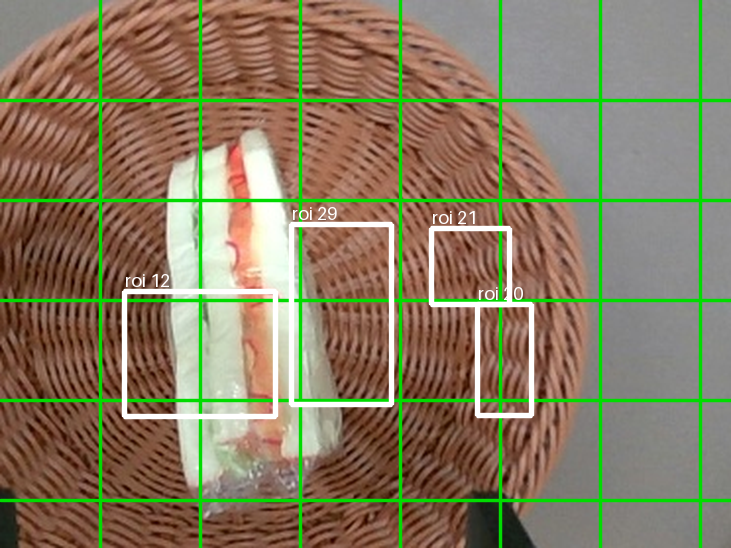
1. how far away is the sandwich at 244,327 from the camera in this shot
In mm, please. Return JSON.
{"answer_mm": 271}
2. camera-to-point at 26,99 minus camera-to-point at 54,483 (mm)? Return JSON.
{"answer_mm": -49}
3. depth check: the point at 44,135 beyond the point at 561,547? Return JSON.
{"answer": false}
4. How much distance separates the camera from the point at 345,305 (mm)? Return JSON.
{"answer_mm": 361}
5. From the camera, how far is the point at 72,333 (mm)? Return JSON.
{"answer_mm": 355}
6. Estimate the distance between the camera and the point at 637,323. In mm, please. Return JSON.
{"answer_mm": 392}
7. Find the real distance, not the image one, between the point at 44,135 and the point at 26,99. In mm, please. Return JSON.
{"answer_mm": 23}
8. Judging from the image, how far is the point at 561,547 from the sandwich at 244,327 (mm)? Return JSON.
{"answer_mm": 234}
